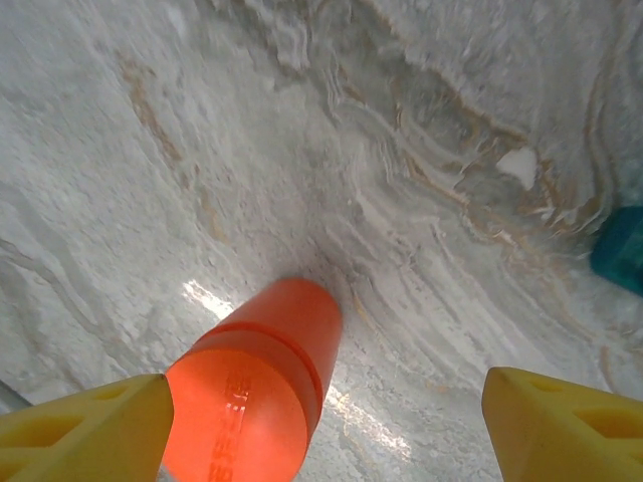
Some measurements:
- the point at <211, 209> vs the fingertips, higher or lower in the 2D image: Higher.
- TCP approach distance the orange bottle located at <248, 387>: 1.6 cm.
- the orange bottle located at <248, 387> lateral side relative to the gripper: Left.
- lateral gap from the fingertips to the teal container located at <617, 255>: Right by 13.7 cm.
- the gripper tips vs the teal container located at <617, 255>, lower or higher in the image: Lower.
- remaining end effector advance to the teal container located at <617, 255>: 9.1 cm.
